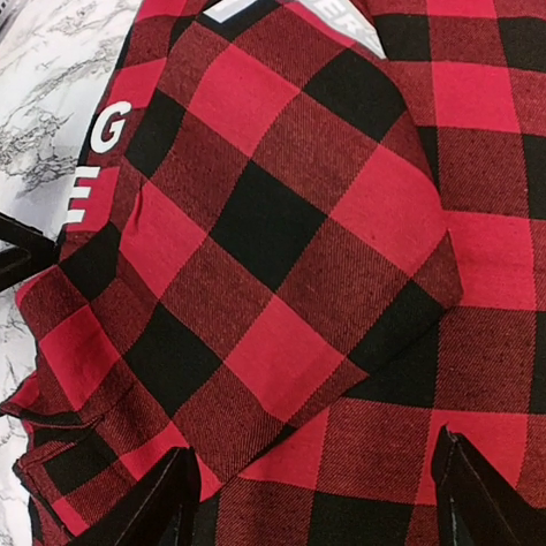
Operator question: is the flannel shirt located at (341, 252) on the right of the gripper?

yes

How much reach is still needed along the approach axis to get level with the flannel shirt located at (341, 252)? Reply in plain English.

About 7.1cm.

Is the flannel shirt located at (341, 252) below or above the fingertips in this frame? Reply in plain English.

The flannel shirt located at (341, 252) appears above the fingertips in the frame.

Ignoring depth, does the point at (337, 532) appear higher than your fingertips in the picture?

No.

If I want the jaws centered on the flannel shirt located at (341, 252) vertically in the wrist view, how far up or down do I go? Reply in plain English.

Moving 2.9cm up aligns it.

